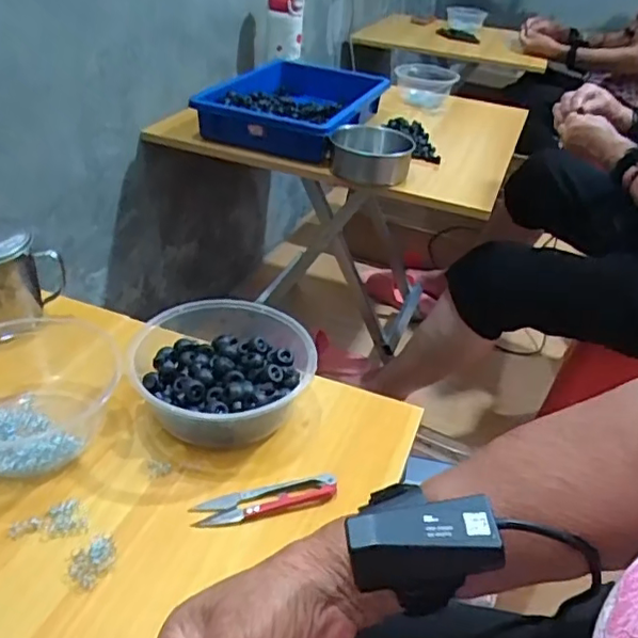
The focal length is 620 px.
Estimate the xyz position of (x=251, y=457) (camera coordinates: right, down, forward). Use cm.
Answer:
(-5.2, 10.5, 46.9)

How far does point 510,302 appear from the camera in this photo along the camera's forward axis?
0.949 m

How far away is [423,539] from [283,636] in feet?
0.282

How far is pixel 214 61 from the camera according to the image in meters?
1.147

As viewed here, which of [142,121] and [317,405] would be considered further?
[142,121]

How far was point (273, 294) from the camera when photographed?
4.874ft

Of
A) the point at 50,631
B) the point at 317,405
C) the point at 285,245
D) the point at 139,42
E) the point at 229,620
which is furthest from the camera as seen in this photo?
the point at 285,245

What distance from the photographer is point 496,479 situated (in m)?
0.318

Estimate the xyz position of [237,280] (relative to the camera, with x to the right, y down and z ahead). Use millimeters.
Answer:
(-207, -99, 1567)

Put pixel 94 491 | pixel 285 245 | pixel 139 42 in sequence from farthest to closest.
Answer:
pixel 285 245, pixel 139 42, pixel 94 491

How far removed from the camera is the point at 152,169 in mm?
1049

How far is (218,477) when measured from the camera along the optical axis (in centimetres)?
45.0

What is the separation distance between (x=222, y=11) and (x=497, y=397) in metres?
0.930

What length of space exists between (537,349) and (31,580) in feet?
4.219

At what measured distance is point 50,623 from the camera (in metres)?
0.357

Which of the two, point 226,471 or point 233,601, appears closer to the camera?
point 233,601

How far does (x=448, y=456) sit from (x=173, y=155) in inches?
25.68

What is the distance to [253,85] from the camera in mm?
1159

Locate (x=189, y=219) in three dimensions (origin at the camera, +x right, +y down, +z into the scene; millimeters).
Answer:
(-252, -194, 1200)

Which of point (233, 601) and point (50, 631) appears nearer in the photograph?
point (233, 601)

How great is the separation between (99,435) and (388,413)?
23.6 cm

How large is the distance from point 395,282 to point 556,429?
120.5 cm

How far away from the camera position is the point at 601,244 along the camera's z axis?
117.3cm
